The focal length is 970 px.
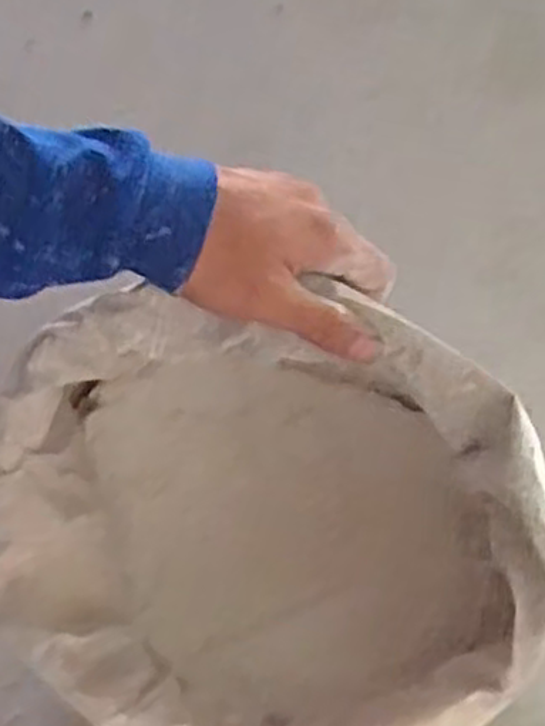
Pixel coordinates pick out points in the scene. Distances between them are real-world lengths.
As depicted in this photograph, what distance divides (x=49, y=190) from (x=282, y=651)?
10.60 inches

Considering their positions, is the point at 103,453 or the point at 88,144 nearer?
the point at 88,144

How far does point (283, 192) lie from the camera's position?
0.41 metres

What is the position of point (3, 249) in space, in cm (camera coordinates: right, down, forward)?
(-10.9, -4.6, 38.9)

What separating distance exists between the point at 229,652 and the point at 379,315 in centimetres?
20.9

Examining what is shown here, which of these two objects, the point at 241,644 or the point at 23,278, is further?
the point at 241,644

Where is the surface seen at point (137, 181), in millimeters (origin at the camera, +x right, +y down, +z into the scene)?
(-54, -72, 382)

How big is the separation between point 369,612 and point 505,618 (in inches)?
2.74

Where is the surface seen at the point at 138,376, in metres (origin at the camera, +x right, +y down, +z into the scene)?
(-0.073, 0.007, 0.532)

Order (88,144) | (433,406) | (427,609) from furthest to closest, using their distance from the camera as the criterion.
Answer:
(427,609) > (433,406) > (88,144)

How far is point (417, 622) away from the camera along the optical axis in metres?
0.51

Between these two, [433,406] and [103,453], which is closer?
[433,406]

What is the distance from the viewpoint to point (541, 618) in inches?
14.95

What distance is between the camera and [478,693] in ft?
1.24

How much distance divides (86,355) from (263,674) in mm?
189

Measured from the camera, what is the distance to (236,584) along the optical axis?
546 mm

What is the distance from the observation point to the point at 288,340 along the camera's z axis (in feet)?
1.46

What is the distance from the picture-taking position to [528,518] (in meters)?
0.39

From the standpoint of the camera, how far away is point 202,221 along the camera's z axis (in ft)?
1.27

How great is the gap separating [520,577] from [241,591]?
19.4 cm

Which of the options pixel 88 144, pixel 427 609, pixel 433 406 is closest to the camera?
pixel 88 144

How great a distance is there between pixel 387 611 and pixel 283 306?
0.20 metres

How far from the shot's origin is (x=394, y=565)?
0.54 metres
